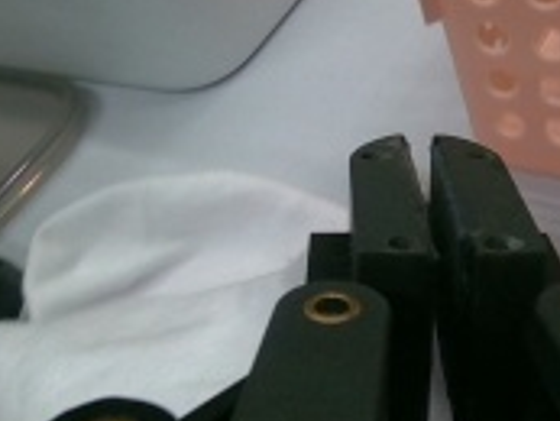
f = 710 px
The spot at pixel (344, 357) is at a depth of 65 millimeters.
The camera sees the spot at pixel (114, 228) at a depth of 223 millimeters.
The camera is separated from the spot at pixel (296, 92) by 270 millimeters.
The distance from the camera to the spot at pixel (267, 247) is 218 millimeters.
In camera coordinates, the spot at pixel (474, 40) has a depth of 172 millimeters.
The distance separating the spot at pixel (548, 140) and the spot at pixel (267, 247) is roughly 89 millimeters.
Of the two, the spot at pixel (548, 140) and the spot at pixel (14, 163), the one nearest the camera is the spot at pixel (548, 140).
The distance from the spot at pixel (344, 357) to the spot at pixel (114, 228) is 168 millimeters.
